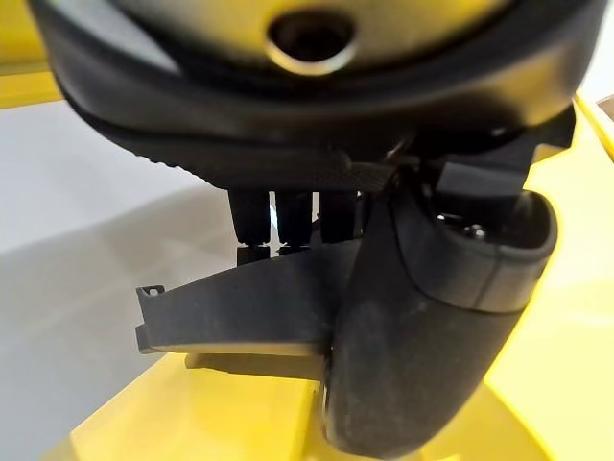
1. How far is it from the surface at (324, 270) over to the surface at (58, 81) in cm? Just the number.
7
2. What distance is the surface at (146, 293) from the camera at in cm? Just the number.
14
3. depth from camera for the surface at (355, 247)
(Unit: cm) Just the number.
9
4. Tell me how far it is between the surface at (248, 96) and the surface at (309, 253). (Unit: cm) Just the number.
5
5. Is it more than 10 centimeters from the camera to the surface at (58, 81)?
No
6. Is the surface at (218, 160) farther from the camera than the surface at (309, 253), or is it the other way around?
surface at (309, 253)
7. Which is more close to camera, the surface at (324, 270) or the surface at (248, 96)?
surface at (248, 96)
